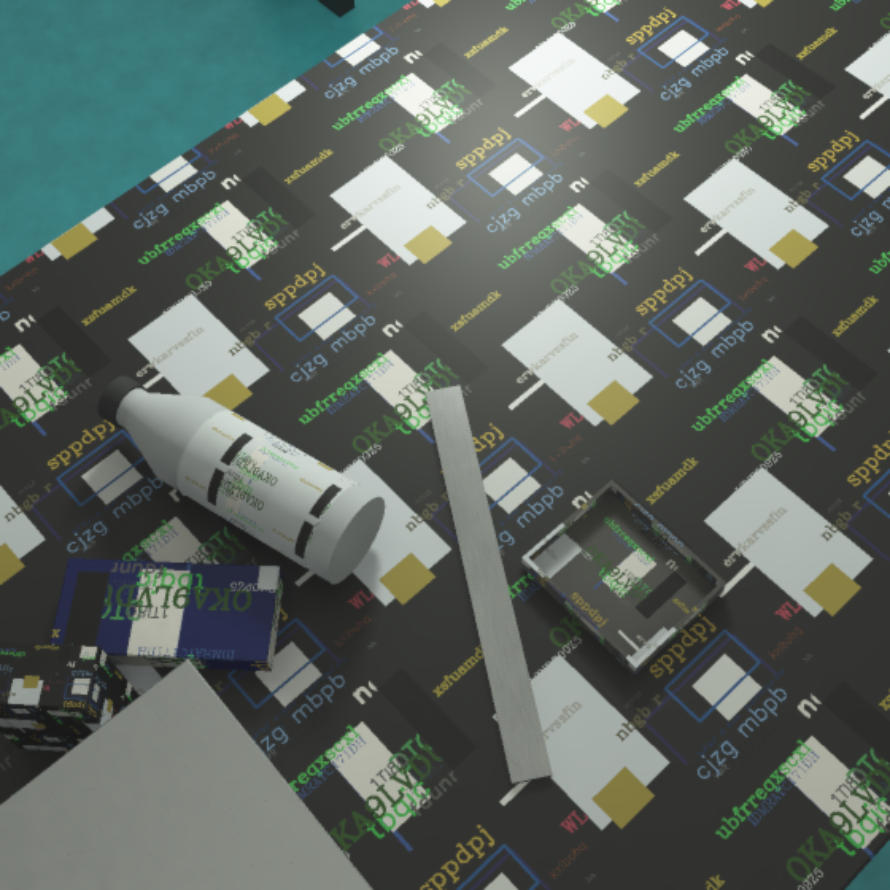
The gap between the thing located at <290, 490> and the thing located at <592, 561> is 0.086 meters.
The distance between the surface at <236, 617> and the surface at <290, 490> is 0.080 meters.
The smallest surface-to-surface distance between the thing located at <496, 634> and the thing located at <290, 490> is 0.043 meters.
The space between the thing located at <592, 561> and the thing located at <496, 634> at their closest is 0.011 meters.
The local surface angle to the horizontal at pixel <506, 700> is 0°.
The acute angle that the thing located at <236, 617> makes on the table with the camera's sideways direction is 3°.
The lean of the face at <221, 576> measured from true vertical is 90°.
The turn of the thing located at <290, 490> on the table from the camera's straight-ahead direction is 53°.
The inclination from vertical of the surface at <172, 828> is 90°.
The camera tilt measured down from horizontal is 61°.
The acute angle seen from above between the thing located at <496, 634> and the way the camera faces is 7°.
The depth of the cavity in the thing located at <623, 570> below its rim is 0.011 meters.
